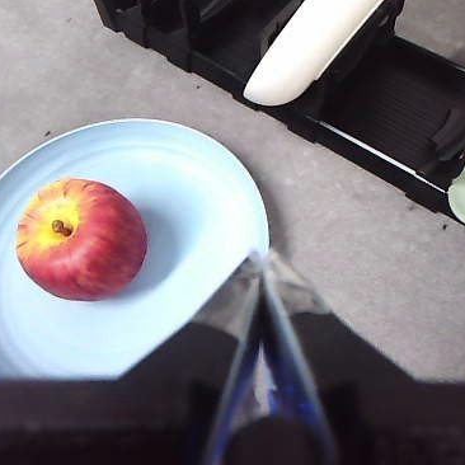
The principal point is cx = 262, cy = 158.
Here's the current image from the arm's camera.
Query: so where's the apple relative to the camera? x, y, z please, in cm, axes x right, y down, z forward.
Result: (-10.1, 4.5, 31.9)
